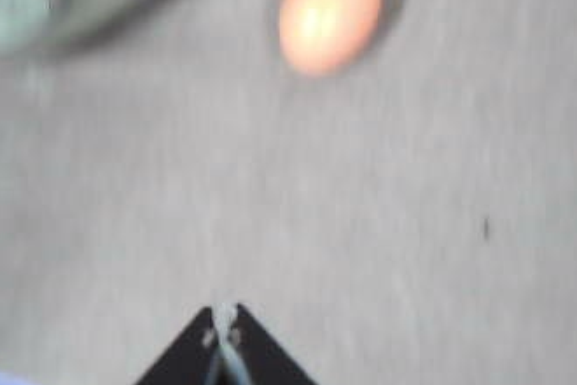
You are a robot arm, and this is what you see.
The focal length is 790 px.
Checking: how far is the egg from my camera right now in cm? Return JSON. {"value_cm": 35.3}
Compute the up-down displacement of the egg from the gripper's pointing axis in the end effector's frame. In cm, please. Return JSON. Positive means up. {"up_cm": 1.6}
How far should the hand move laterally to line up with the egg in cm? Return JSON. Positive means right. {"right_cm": 5.0}
